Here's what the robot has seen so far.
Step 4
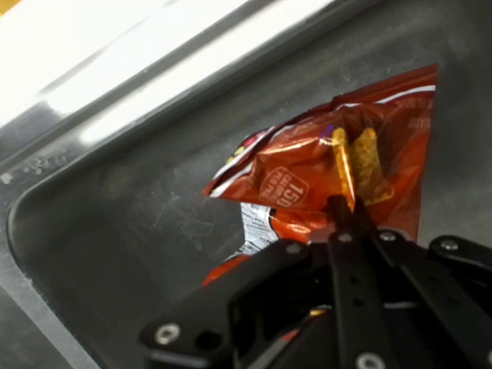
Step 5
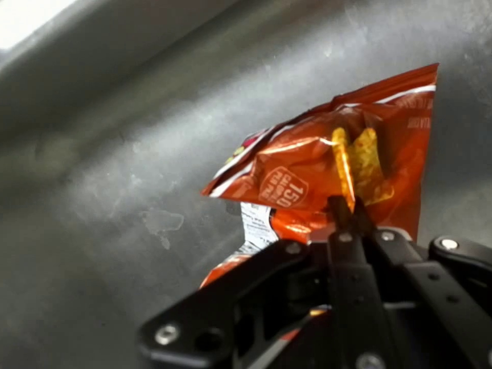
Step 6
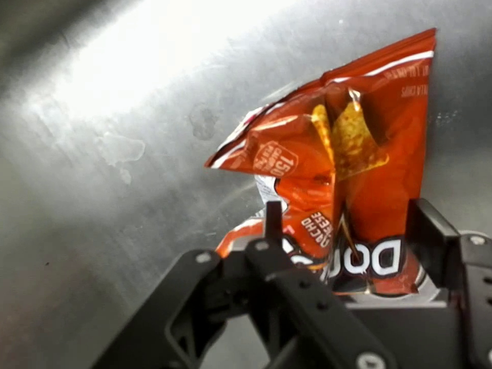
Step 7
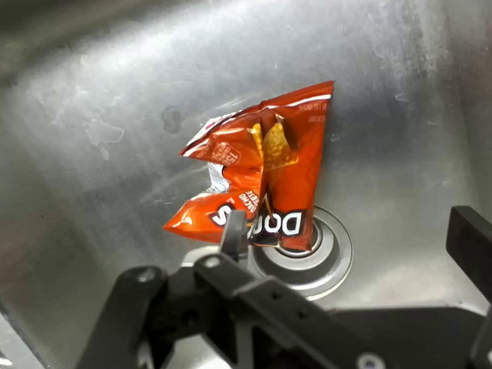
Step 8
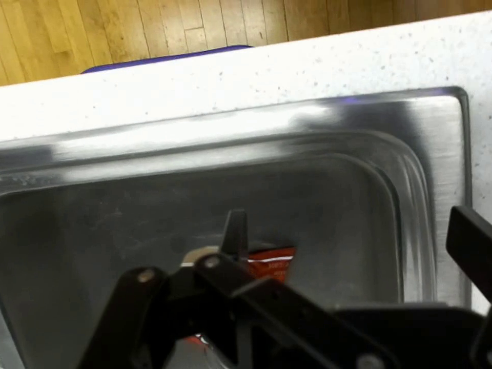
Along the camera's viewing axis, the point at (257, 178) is 0.414 m out.
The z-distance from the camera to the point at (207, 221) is 0.445 m.
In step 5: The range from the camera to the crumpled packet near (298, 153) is 0.155 m.
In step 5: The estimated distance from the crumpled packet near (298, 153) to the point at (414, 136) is 0.049 m.
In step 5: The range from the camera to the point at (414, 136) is 0.152 m.
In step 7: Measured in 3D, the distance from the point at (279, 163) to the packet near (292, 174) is 0.014 m.
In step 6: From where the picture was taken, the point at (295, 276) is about 0.096 m away.
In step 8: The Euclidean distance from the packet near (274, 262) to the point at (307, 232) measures 0.052 m.
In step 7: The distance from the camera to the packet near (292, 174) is 0.301 m.
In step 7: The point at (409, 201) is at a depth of 0.334 m.
